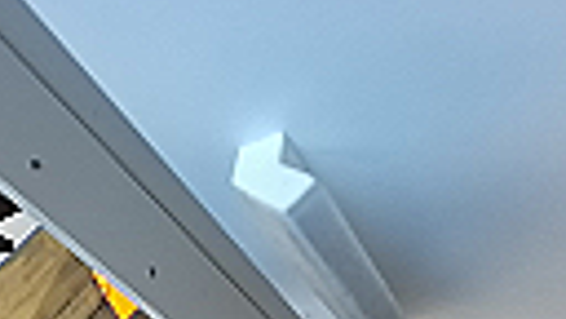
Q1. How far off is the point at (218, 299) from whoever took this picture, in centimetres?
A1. Looks like 47.5 centimetres.

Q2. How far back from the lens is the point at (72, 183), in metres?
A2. It's 0.320 metres away.

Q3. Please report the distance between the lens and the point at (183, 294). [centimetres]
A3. Roughly 42.0 centimetres.

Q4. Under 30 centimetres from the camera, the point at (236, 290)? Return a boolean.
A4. false

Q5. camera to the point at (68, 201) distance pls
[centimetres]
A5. Depth: 31.5 centimetres.

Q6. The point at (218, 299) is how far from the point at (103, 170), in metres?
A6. 0.225 metres or so.

